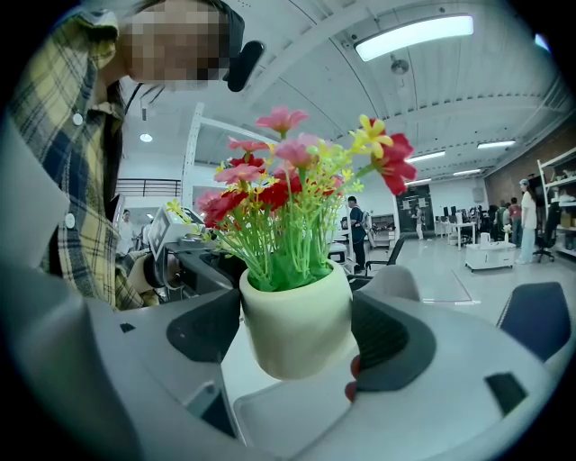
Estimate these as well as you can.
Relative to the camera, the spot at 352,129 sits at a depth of 259 cm.
